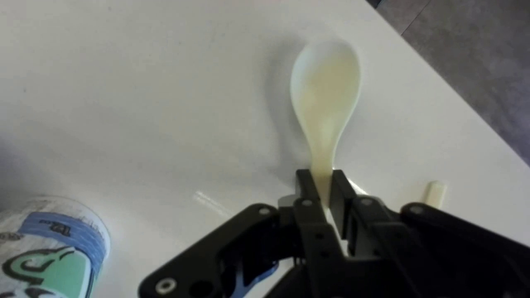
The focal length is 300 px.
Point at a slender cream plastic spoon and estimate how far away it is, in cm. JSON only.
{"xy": [326, 70], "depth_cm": 16.0}
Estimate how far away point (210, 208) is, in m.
0.187
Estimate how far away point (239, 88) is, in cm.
16.4
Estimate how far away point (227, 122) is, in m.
0.170
